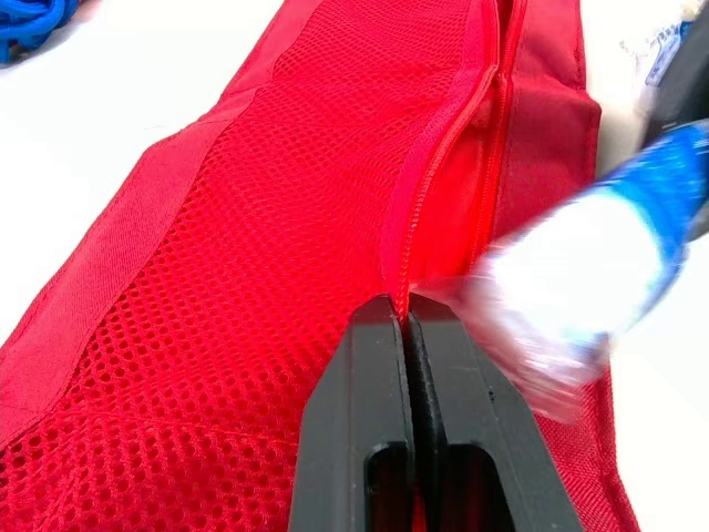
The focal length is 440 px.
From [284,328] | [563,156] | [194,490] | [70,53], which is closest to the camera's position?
[194,490]

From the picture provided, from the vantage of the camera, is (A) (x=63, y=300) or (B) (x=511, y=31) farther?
(B) (x=511, y=31)

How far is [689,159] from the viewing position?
0.382 ft

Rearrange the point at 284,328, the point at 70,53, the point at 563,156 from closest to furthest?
the point at 284,328, the point at 563,156, the point at 70,53

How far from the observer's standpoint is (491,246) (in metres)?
0.12

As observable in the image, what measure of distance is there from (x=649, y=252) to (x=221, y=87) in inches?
7.58

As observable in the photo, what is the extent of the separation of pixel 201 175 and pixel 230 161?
1.2 cm

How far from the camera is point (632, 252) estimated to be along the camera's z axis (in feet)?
0.34

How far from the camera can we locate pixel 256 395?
10.1 cm

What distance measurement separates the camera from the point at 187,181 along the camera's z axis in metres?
0.15

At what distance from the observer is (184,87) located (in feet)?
0.72

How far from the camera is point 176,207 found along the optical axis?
0.476 feet

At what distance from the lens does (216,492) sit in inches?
3.48

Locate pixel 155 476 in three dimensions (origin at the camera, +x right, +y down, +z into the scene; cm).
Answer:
(-4.2, 4.4, 9.1)

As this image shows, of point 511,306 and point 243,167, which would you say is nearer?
point 511,306

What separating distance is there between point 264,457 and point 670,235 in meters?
0.11

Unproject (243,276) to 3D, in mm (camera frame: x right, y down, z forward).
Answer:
(-32, 3, 125)

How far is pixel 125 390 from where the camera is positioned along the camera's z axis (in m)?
0.11

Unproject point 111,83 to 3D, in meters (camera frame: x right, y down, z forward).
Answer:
(-0.134, -0.100, 0.237)

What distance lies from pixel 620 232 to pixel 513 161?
4.8 centimetres

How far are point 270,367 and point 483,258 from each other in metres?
0.06

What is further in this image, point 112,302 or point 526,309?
point 112,302

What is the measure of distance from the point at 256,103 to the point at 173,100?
6.5cm
